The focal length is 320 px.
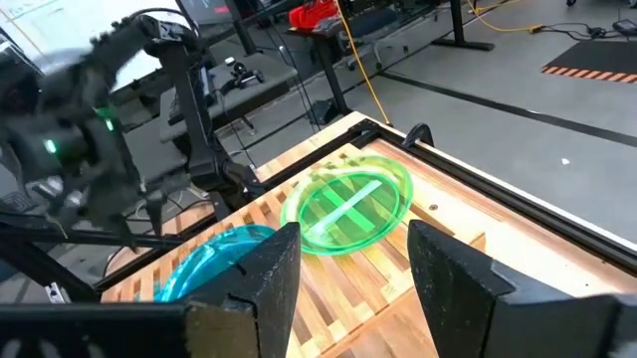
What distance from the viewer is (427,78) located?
305.6 centimetres

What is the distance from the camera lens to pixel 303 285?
12.63 inches

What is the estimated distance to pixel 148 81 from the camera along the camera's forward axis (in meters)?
2.97

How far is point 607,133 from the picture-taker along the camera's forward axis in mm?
1734

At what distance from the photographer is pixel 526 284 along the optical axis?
0.06 m

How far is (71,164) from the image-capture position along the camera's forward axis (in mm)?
401

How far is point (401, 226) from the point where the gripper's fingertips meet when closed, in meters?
0.24

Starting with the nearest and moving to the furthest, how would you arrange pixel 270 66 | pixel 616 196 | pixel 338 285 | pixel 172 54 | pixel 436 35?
pixel 338 285, pixel 172 54, pixel 270 66, pixel 616 196, pixel 436 35

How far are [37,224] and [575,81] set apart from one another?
285.9cm

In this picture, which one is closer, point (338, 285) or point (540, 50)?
point (338, 285)

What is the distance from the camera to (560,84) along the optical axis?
7.322ft

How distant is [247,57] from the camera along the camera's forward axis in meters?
1.35

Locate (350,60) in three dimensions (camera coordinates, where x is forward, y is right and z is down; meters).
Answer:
(3.746, 0.290, -1.381)

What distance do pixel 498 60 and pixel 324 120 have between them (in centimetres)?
161.5

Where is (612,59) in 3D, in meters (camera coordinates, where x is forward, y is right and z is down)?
(2.244, 2.004, -0.840)

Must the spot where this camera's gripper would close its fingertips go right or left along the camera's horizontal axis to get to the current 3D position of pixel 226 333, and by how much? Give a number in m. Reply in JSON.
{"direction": "left", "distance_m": 0.025}

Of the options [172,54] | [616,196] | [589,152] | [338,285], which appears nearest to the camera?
[338,285]

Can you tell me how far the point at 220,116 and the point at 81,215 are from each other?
575mm

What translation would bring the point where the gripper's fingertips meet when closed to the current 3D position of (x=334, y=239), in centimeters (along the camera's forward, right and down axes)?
(24.1, -0.1, 4.6)

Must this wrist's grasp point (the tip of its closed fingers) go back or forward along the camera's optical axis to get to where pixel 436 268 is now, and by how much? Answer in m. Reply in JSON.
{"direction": "back", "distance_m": 0.027}

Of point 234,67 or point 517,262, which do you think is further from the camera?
point 234,67

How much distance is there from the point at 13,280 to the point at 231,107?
312.2cm

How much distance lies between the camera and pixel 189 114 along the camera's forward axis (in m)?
0.64

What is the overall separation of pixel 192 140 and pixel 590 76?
2650 mm

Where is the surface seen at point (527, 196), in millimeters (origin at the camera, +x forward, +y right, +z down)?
(498, 311, 27)

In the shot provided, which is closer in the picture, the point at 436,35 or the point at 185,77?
the point at 185,77

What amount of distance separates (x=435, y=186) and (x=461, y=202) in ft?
0.22
